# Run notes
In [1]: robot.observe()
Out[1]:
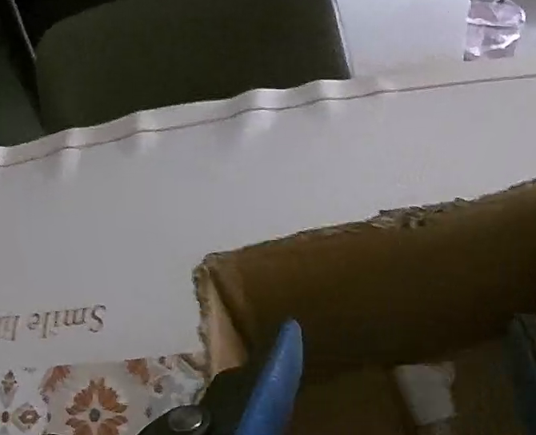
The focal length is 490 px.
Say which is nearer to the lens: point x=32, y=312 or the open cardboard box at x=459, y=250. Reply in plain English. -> The open cardboard box at x=459, y=250 is in front.
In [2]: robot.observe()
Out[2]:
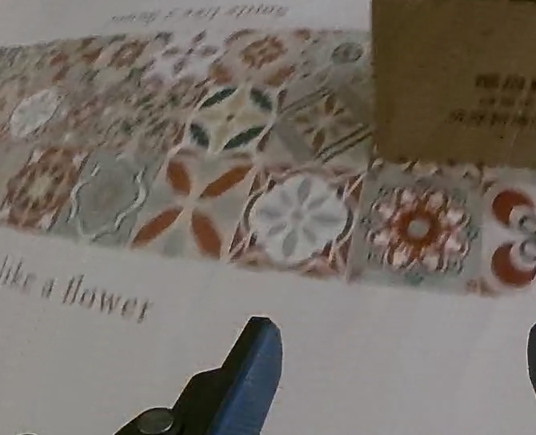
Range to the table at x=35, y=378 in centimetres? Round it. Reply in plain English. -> Around 34 centimetres.
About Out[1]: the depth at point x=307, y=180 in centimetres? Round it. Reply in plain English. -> Looks like 42 centimetres.
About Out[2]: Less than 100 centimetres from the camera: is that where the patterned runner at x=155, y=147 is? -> yes
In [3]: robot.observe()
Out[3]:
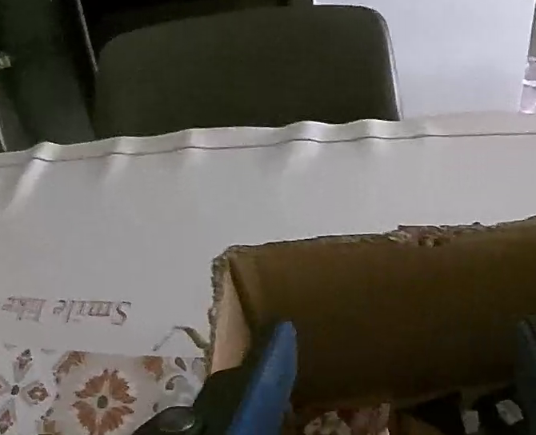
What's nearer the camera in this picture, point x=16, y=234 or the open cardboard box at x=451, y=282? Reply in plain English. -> Should be the open cardboard box at x=451, y=282.
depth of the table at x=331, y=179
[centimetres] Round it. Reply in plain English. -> I'd estimate 47 centimetres.
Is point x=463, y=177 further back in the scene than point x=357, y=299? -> yes
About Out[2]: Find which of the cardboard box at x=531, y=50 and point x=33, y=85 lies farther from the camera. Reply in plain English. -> The farther one is point x=33, y=85.
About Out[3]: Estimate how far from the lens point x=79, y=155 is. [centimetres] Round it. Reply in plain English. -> About 58 centimetres from the camera.
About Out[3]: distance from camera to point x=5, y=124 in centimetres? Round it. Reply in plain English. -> 65 centimetres or so.
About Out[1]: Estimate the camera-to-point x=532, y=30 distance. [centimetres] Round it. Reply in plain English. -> Estimated at 185 centimetres.
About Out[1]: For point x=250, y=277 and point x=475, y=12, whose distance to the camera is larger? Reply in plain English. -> Point x=475, y=12 is the more distant one.
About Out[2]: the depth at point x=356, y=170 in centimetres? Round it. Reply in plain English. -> Looks like 38 centimetres.
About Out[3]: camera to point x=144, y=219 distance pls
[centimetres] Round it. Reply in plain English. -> 47 centimetres or so.
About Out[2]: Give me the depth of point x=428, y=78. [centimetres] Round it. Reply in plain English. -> Somewhere near 30 centimetres.
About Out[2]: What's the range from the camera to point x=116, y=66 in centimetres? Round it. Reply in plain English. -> Roughly 55 centimetres.
